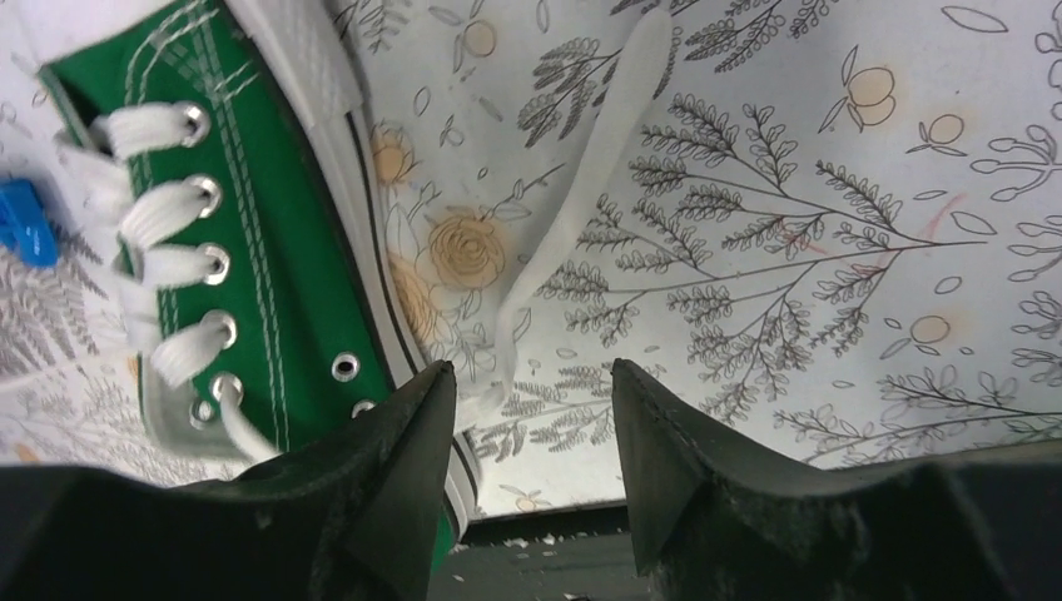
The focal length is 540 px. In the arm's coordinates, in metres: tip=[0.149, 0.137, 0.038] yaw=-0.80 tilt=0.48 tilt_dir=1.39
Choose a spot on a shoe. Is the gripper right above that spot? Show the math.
Shoe: at (204, 87)
Spot straight below the gripper: (567, 311)
Offset right in the image ≈ -0.080 m
Offset up in the image ≈ 0.074 m
Image right, in the arm's axes = (cos(yaw), sin(yaw)) = (cos(-0.80), sin(-0.80)) = (0.697, -0.717)
Image up, in the arm's axes = (-sin(yaw), cos(yaw)) = (0.717, 0.697)
Move = offset right × image right + offset up × image up = -0.080 × (0.697, -0.717) + 0.074 × (0.717, 0.697) = (-0.003, 0.109) m
New position = tip + move = (0.149, 0.137) + (-0.003, 0.109) = (0.146, 0.246) m
Length of the move = √((-0.003)² + 0.109²) = 0.109 m
Lined up (within 0.02 m)? 0.109 ≥ 0.02, so no
